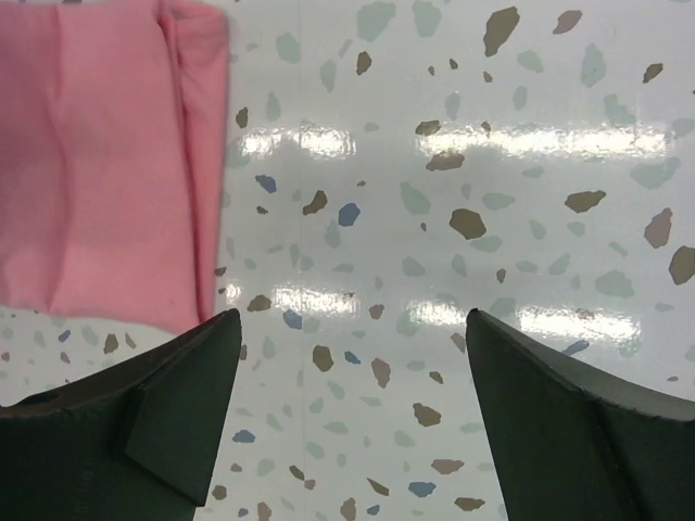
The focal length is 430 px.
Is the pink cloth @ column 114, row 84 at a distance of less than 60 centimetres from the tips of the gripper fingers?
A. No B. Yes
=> B
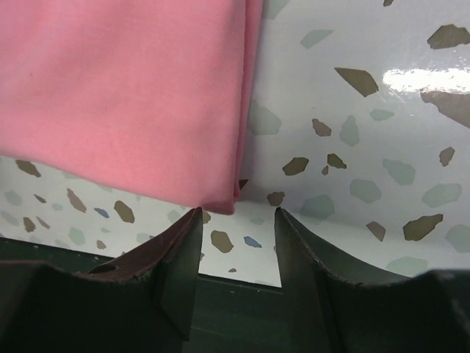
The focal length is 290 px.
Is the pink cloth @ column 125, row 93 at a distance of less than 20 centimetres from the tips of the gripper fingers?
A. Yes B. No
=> A
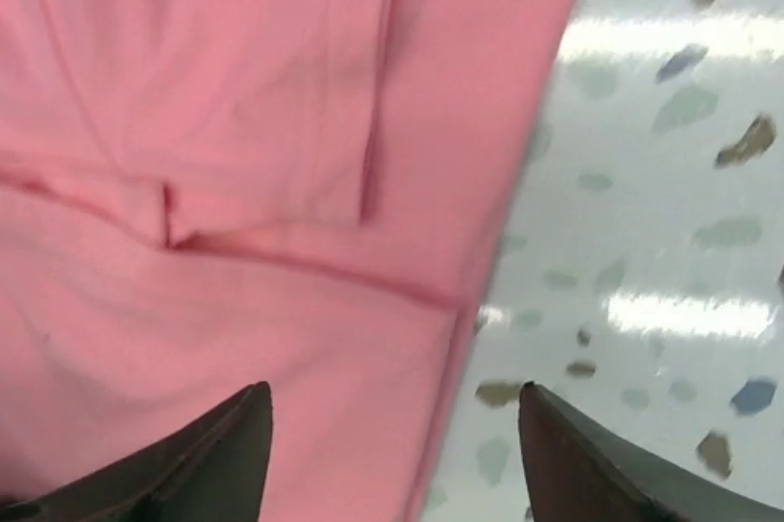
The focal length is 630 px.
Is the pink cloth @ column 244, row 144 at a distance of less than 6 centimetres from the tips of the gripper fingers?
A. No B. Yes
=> A
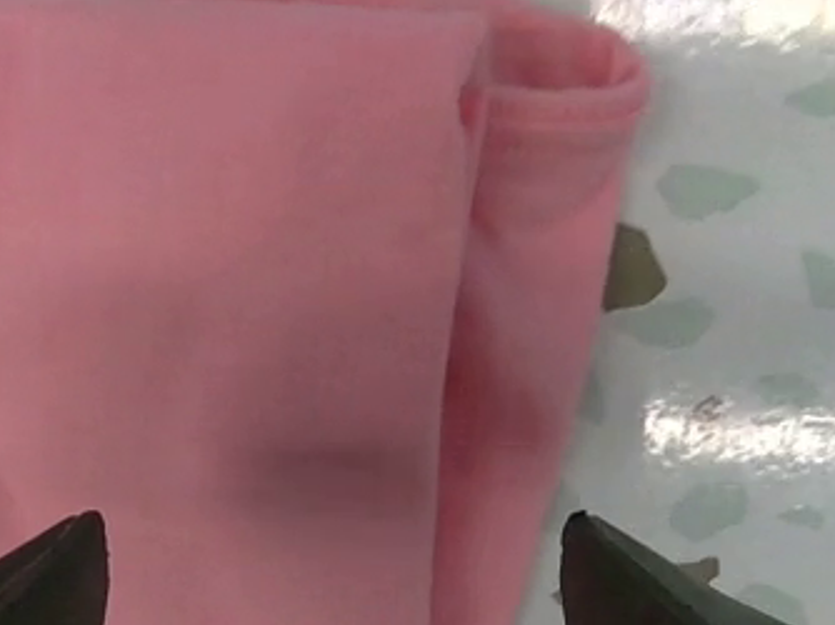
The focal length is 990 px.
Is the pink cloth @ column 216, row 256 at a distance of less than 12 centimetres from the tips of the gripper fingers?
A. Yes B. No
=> A
